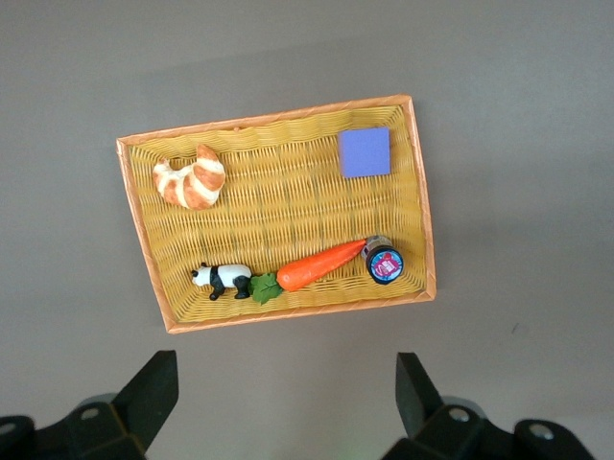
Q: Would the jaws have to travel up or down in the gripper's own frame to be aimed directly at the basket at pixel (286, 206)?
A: Up
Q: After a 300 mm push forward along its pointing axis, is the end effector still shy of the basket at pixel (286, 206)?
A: Yes
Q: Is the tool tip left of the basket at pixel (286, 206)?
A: No
